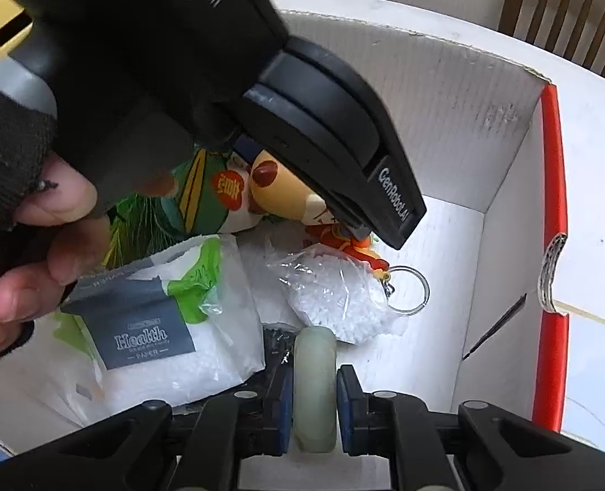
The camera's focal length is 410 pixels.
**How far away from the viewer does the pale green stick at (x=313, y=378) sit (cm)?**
The depth is 12.3 centimeters.

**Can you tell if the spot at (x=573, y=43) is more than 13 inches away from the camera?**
yes

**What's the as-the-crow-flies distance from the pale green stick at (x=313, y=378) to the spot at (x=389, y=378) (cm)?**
Roughly 9.7 centimeters in a straight line.

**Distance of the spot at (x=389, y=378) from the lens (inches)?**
Roughly 8.1 inches from the viewpoint.

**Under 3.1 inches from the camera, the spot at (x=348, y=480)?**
no

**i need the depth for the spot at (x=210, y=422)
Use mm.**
The spot at (x=210, y=422) sits about 76 millimeters away.

